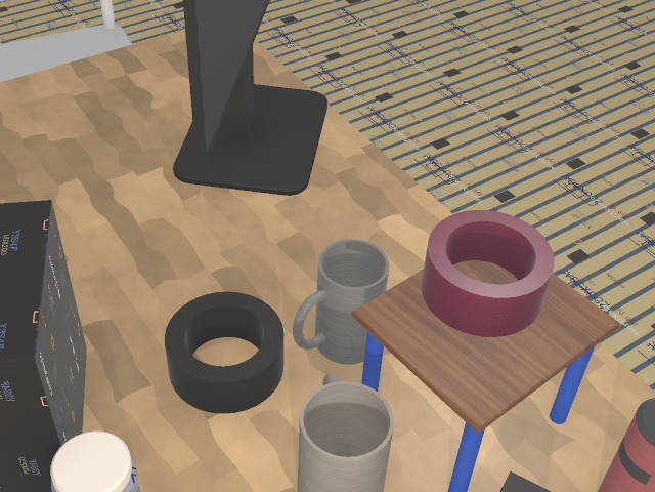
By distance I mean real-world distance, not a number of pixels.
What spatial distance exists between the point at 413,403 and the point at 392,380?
0.108ft

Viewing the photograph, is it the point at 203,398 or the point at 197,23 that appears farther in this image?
the point at 203,398

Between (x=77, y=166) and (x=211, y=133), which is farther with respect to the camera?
(x=77, y=166)

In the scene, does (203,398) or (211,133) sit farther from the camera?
(211,133)

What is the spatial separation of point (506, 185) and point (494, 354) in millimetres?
1912

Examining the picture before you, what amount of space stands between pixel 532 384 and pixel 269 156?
0.52 m

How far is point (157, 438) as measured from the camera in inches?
31.61

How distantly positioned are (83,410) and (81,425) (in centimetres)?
2.3

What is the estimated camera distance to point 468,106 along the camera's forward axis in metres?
2.85

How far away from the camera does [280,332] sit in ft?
2.75

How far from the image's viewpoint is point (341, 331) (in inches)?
33.13

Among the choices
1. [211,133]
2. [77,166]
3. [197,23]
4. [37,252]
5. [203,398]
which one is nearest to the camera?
[37,252]

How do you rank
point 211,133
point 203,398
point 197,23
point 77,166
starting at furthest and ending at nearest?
point 77,166, point 211,133, point 203,398, point 197,23

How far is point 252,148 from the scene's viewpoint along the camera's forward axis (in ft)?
3.64

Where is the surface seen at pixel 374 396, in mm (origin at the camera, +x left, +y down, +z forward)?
(-38, 123, 713)

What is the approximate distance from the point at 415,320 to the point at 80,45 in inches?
66.33

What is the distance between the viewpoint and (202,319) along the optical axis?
86.0cm

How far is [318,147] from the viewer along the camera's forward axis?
3.713 feet

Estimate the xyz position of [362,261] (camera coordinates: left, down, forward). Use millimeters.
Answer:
(-35, 16, 862)

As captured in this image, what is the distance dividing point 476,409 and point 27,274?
0.36m

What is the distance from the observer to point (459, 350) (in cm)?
71.3

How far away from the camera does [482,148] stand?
2.69m

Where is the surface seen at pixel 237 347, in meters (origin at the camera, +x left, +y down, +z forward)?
(0.091, 0.104, 0.884)
